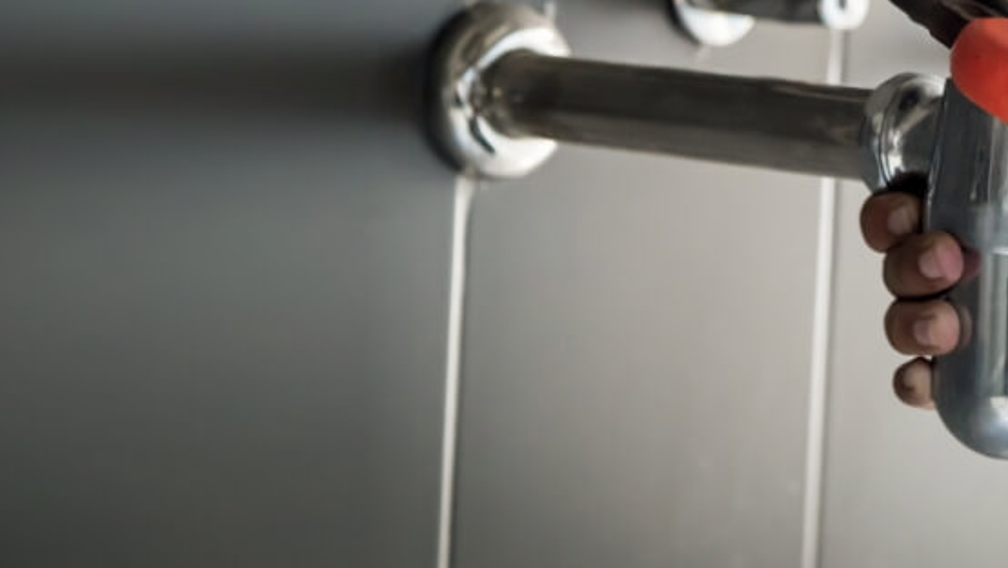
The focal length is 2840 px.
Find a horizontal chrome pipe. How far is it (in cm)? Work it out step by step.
Location: (657, 108)
Opposite edges: (432, 84), (932, 139)
Span in the image = √((932 - 432)² + (139 - 84)²) = 503 px
True span ≈ 19.3 cm
Depth = focal length · true span / span in the image = 2840 · 19.3 / 503 = 109.0 cm
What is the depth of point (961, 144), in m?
0.91
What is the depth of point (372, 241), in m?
1.15
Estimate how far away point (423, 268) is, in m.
1.17
